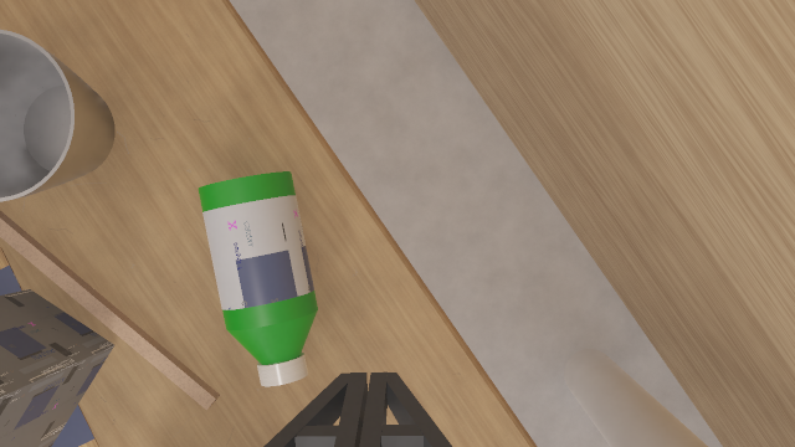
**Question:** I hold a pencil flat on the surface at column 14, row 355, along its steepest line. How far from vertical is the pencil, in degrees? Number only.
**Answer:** 0

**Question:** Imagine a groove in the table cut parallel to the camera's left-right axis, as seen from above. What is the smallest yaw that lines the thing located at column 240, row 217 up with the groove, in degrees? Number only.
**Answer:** 79

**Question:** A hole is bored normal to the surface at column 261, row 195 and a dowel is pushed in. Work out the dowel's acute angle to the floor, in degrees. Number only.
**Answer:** 60

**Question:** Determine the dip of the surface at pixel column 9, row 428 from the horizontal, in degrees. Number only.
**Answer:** 90

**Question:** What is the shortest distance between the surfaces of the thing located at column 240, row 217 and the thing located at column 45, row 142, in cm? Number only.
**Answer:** 6.7

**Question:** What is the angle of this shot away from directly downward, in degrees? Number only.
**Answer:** 4

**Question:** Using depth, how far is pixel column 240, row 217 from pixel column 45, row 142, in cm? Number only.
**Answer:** 16.6

